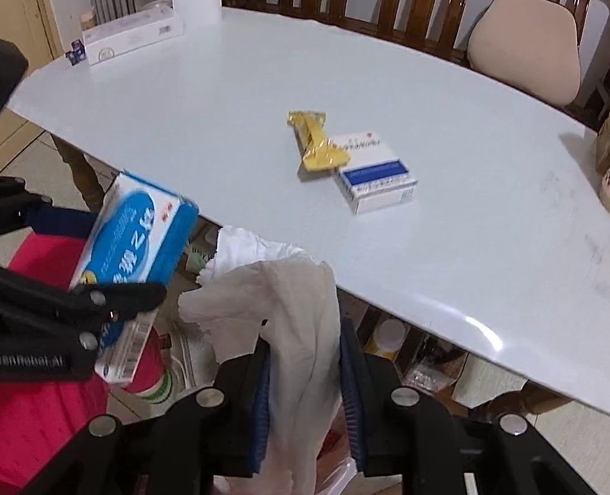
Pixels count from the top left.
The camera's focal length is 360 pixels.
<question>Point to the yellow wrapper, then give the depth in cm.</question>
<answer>[318, 145], 29 cm</answer>
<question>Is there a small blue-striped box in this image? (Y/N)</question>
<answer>Y</answer>
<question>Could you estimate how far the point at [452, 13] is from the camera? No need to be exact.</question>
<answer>103 cm</answer>
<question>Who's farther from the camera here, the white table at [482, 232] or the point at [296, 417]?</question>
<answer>the white table at [482, 232]</answer>
